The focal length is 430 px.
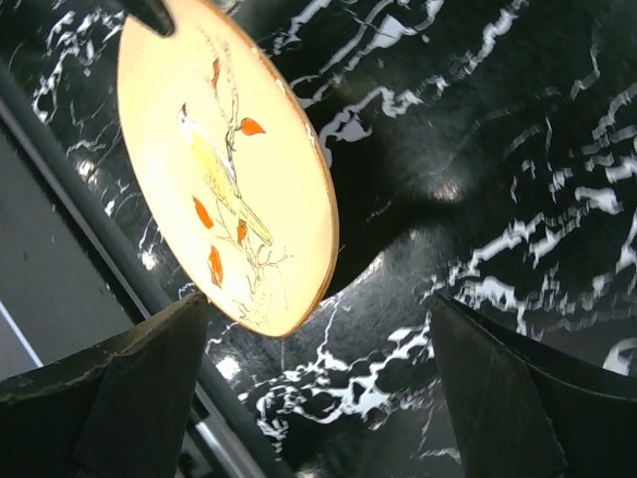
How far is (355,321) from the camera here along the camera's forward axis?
0.295 meters

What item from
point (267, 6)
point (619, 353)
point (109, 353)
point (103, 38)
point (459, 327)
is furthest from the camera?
point (103, 38)

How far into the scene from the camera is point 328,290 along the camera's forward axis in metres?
0.300

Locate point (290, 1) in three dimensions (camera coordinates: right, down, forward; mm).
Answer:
(-18, -155, 281)

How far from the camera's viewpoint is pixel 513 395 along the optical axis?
0.083 metres

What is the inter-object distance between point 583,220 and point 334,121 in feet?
0.528

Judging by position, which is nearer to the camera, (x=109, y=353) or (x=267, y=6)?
(x=109, y=353)

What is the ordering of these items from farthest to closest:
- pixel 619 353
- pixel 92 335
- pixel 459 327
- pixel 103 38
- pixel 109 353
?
pixel 92 335 > pixel 103 38 > pixel 619 353 > pixel 459 327 > pixel 109 353

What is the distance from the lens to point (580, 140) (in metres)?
0.236

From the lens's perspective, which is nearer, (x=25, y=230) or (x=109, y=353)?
(x=109, y=353)

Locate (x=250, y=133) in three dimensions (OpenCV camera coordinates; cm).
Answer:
(-3.6, -5.6, 23.0)

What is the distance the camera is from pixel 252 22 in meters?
0.291

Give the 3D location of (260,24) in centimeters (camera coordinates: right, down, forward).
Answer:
(-3.9, -14.4, 29.0)

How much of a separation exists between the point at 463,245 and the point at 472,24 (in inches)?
5.08

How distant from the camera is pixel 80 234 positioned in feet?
1.213

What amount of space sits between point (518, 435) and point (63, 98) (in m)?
0.402

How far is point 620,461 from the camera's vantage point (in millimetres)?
56

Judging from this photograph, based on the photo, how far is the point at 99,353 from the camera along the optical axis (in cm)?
9.2

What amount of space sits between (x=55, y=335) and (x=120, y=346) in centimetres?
36.2

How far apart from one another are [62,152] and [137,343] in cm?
33.4

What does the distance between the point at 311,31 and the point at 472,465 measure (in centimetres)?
26.2

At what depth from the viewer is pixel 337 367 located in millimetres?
304
